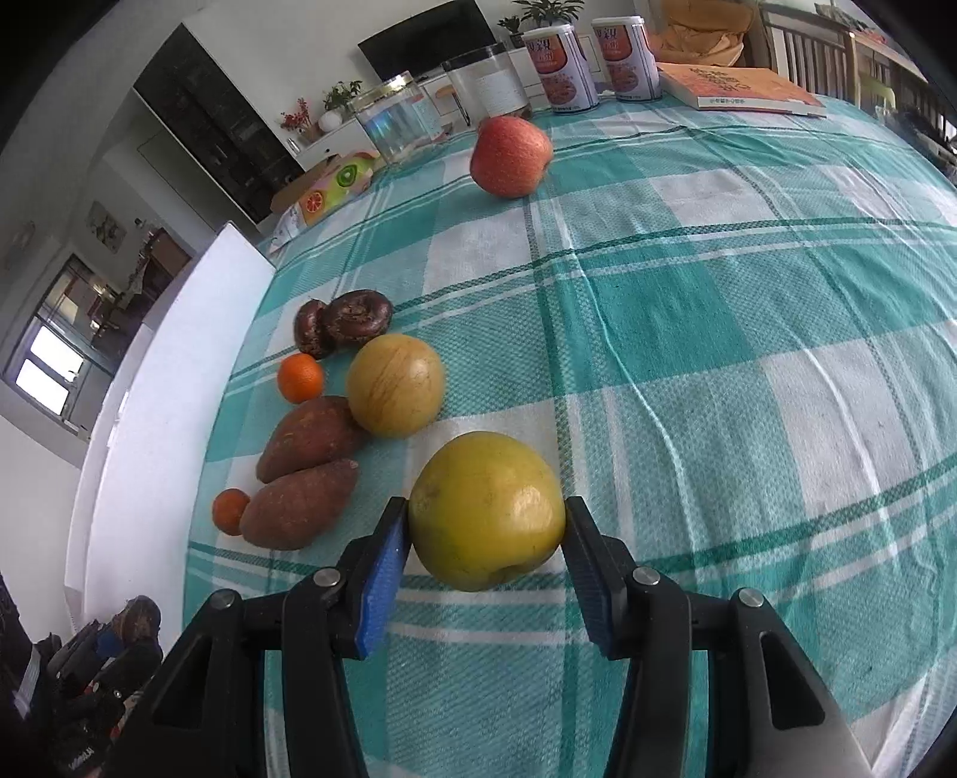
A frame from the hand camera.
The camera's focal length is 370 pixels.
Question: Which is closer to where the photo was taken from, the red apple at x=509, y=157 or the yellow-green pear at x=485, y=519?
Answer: The yellow-green pear is in front.

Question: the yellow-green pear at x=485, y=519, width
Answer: I'd say 4.7 centimetres.

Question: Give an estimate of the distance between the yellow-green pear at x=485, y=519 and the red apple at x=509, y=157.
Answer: They're about 24.5 centimetres apart.

